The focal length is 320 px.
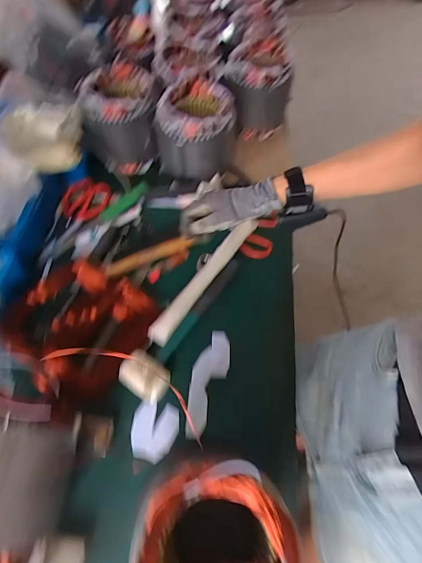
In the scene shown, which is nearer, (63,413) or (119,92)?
(63,413)

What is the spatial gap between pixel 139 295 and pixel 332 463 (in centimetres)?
38.8

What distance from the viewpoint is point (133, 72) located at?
618 mm

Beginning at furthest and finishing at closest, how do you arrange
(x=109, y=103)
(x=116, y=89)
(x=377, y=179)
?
(x=116, y=89) > (x=109, y=103) > (x=377, y=179)

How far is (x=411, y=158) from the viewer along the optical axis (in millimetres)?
357

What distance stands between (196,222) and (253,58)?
477mm

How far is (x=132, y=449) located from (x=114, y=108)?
0.57m

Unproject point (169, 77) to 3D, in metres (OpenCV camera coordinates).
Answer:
(-0.085, -0.418, 0.659)

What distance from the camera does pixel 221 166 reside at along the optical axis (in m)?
0.69

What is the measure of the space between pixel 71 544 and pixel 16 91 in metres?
0.79

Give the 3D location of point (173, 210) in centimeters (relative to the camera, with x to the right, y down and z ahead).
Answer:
(-8.1, -15.3, 69.1)

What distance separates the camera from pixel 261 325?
0.74 meters

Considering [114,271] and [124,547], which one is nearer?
[124,547]

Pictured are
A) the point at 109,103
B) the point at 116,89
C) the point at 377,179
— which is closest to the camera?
the point at 377,179

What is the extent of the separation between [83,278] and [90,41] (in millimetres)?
524

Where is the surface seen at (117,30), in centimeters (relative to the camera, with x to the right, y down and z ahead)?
(-21.4, -57.4, 73.4)

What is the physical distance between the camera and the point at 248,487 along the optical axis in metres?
0.30

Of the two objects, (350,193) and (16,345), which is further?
(16,345)

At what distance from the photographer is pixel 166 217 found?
691mm

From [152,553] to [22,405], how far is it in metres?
0.19

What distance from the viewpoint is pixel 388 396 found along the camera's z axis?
342 mm

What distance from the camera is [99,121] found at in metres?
0.62

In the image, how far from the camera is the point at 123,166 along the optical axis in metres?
0.71
